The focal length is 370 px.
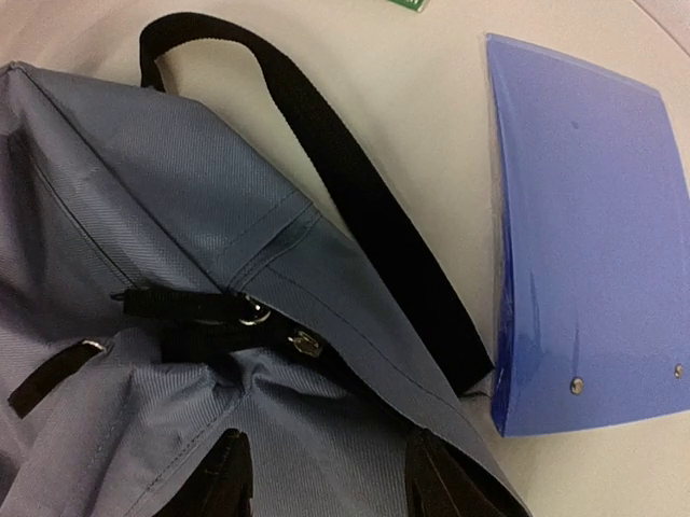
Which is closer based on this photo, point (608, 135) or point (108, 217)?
point (108, 217)

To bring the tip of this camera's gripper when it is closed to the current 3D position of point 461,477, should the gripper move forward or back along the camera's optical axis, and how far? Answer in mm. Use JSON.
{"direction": "back", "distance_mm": 25}

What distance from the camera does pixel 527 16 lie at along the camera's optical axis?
0.654 ft

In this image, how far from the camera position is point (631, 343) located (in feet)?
0.496

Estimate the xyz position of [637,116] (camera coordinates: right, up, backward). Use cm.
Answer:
(20.8, 9.8, -18.5)

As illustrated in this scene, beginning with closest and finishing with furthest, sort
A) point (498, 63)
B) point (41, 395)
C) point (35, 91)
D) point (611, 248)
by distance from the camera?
point (41, 395)
point (35, 91)
point (611, 248)
point (498, 63)

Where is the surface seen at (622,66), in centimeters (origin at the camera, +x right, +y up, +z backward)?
(21.6, 14.6, -19.7)

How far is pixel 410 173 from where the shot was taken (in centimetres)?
17.8

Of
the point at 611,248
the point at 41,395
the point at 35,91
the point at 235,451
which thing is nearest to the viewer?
the point at 235,451

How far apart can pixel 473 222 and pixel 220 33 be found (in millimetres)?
179

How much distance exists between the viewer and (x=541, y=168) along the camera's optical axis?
17.3 centimetres

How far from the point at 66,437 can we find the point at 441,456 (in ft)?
0.431

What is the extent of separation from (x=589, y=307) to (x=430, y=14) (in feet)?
0.641

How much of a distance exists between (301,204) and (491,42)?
165 mm

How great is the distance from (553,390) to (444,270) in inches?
3.13

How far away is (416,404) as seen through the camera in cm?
11.2

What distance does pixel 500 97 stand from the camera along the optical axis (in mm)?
183

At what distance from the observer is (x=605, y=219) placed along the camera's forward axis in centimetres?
16.6

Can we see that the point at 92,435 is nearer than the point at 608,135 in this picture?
Yes

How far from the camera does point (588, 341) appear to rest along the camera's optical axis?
152mm

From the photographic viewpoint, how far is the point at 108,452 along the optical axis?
11.8 centimetres

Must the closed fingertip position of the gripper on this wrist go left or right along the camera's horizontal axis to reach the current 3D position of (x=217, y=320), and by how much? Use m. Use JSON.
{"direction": "left", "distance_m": 0.043}

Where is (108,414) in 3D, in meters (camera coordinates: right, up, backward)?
(-0.084, -0.057, -0.110)

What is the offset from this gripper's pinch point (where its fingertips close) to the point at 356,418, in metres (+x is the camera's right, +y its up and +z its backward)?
(0.005, -0.008, -0.035)

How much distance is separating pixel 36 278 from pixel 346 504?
0.164 meters

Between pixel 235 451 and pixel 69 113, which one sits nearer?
pixel 235 451

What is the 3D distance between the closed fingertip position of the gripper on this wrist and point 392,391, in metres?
0.026
